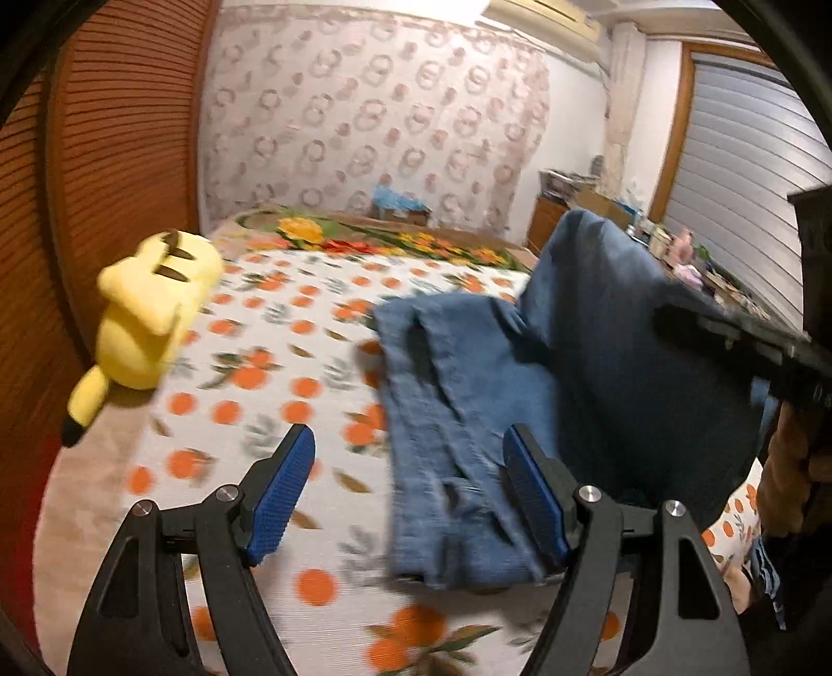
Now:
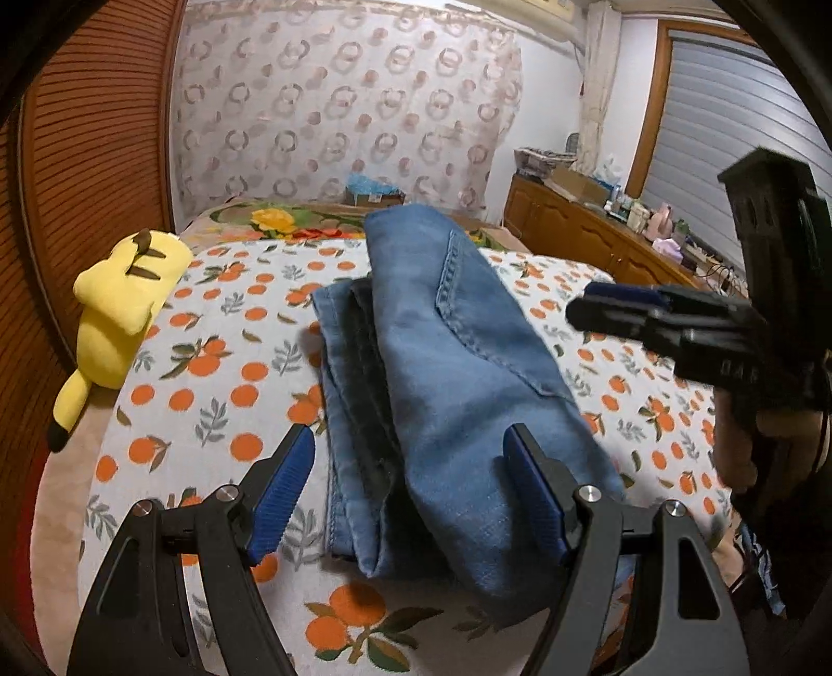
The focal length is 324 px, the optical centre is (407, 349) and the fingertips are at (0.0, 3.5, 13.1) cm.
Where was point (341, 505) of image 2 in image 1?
[408, 525]
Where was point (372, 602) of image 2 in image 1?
[433, 621]
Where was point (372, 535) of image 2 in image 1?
[439, 553]
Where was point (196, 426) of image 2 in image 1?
[244, 442]
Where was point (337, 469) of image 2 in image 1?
[402, 490]
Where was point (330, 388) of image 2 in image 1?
[392, 407]
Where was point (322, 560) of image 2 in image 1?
[387, 582]
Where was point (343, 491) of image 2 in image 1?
[410, 511]
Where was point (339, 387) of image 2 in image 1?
[403, 406]
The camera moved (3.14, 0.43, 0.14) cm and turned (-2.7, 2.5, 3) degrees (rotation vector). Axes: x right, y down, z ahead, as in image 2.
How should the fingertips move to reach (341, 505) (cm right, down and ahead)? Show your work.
Same point in image 1: (408, 525)
Lens distortion: too large to triangulate
Depth by eye ≈ 14.4 cm
Right of the camera ≈ -3.2 cm
Down from the camera ≈ 7.7 cm
From the fingertips = (right, down, depth) − fingertips = (-3.2, 7.7, 14.4) − (0.0, 3.5, 13.1) = (-3.2, 4.2, 1.3) cm
Between the fingers? no
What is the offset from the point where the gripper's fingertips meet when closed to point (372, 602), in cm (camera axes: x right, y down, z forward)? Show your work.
Same point in image 1: (433, 621)
Lens distortion: too large to triangulate
Depth by eye ≈ 12.1 cm
Right of the camera ≈ -1.7 cm
Down from the camera ≈ 12.3 cm
From the fingertips = (right, down, depth) − fingertips = (-1.7, 12.3, 12.1) − (0.0, 3.5, 13.1) = (-1.7, 8.8, -1.0) cm
Between the fingers? no
